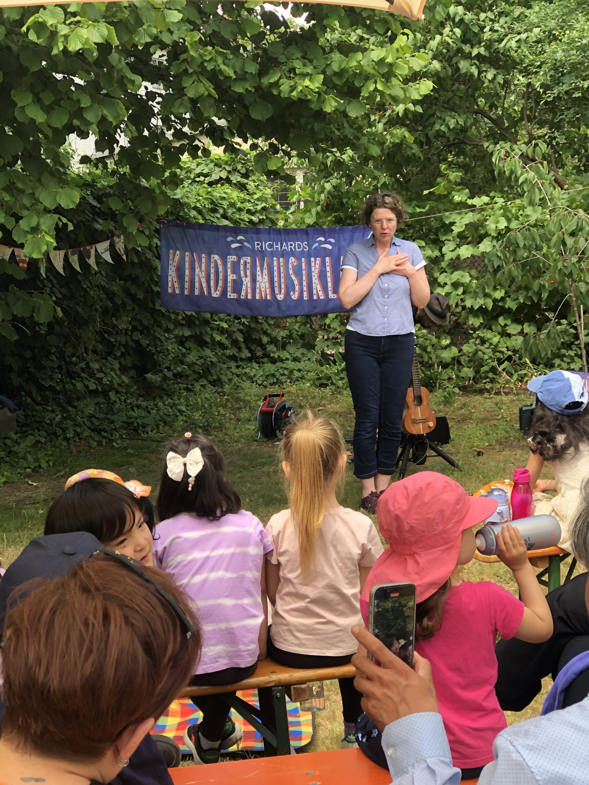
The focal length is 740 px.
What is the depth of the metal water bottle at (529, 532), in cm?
231.2
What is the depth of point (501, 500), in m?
2.734
